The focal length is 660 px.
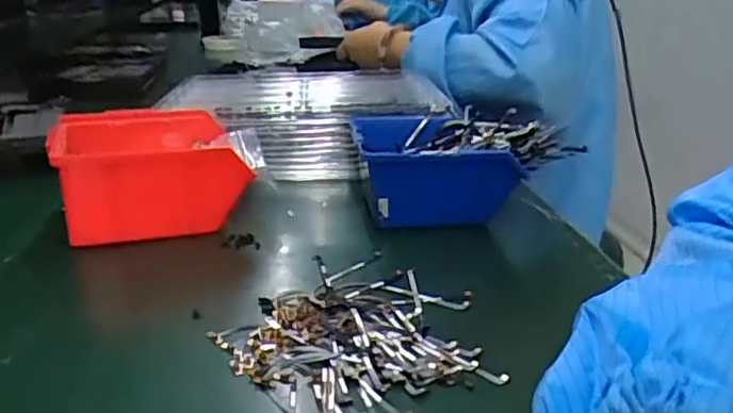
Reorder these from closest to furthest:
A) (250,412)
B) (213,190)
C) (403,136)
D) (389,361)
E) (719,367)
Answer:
(719,367) < (250,412) < (389,361) < (213,190) < (403,136)

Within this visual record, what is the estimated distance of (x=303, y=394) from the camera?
302 mm

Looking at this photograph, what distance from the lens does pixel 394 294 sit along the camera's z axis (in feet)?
1.290

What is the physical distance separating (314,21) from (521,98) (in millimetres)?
460

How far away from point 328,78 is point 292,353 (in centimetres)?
45.5

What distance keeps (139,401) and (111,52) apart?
0.858 meters

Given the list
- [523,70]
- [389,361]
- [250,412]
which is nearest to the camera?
[250,412]

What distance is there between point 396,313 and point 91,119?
0.303 meters

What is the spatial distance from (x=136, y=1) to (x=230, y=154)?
2032 mm

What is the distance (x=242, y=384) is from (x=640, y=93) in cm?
189.4

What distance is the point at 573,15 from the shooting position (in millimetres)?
836

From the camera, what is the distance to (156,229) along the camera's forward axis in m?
0.456

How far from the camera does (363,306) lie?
378 millimetres

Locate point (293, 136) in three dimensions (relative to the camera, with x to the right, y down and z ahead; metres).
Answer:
(-0.064, -0.061, 0.575)

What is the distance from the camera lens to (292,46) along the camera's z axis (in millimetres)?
1113

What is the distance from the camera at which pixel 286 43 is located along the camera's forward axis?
1.101m

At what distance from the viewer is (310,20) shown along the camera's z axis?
1.075 meters

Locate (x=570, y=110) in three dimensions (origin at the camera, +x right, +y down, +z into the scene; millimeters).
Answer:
(247, -117, 795)

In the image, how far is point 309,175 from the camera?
58.2 centimetres

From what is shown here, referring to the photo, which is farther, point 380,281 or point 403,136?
point 403,136

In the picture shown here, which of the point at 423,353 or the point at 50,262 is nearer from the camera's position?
the point at 423,353

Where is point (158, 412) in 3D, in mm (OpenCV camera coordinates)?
(-92, 91, 292)
